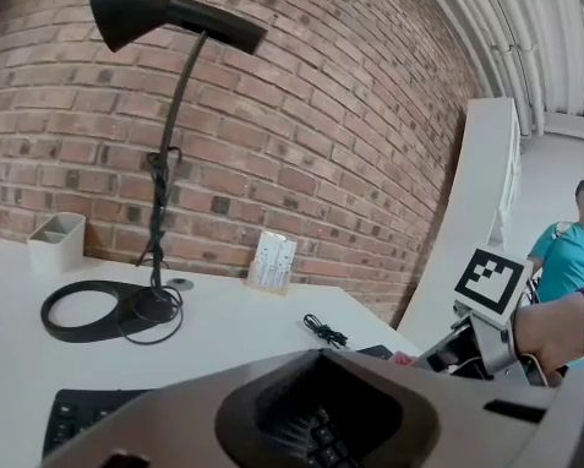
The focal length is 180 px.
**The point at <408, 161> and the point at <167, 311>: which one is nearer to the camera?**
The closer one is the point at <167, 311>.

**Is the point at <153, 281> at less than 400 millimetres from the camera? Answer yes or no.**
Yes.

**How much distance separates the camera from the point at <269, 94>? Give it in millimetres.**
Looks like 420 millimetres.

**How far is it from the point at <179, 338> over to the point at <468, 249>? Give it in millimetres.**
It's about 1060 millimetres.

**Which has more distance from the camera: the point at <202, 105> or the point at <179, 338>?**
The farther one is the point at <202, 105>.

